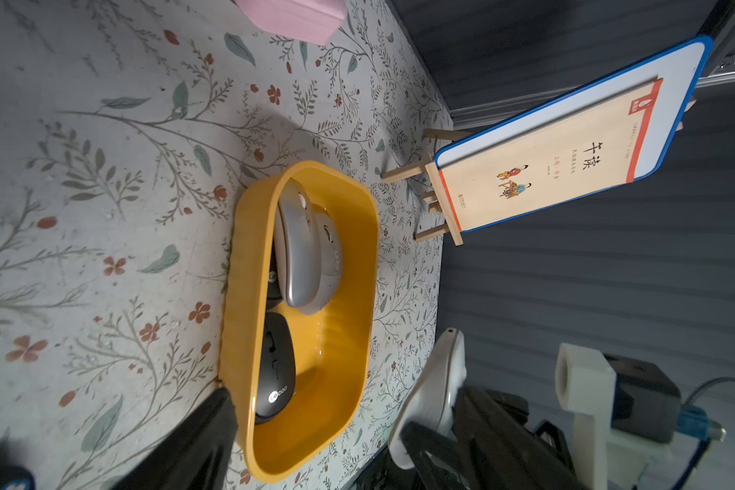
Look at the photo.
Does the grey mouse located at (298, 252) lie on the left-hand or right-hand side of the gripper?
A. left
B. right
A. left
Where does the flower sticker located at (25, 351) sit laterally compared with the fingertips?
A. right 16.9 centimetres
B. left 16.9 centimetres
B. left 16.9 centimetres
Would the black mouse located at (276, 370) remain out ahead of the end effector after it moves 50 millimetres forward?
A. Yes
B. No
A. Yes
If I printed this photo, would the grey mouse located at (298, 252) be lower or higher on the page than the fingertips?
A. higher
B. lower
A. higher
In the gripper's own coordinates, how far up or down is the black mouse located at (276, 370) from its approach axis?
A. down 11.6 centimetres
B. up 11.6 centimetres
A. down 11.6 centimetres
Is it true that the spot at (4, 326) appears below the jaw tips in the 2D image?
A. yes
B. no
B. no
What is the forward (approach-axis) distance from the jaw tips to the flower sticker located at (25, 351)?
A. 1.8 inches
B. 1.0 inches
A. 1.8 inches
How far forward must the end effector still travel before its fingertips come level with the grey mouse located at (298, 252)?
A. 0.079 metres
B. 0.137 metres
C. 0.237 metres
B. 0.137 metres
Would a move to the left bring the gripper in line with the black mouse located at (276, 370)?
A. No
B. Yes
B. Yes
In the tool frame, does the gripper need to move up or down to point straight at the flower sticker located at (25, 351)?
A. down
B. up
A. down
